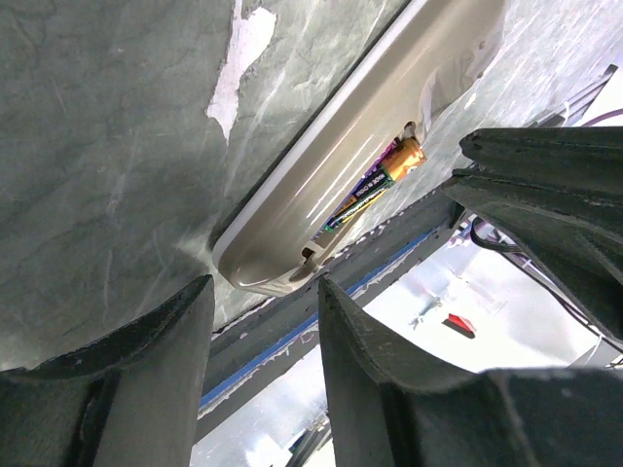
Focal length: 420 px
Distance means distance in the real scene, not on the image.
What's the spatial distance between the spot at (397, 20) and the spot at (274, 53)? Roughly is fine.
Roughly 5 cm
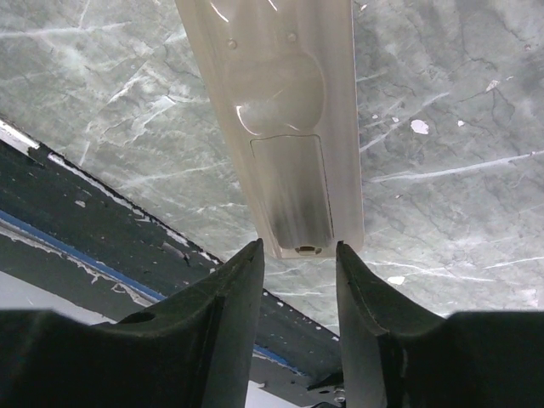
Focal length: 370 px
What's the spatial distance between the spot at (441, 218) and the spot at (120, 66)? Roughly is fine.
Roughly 15 cm
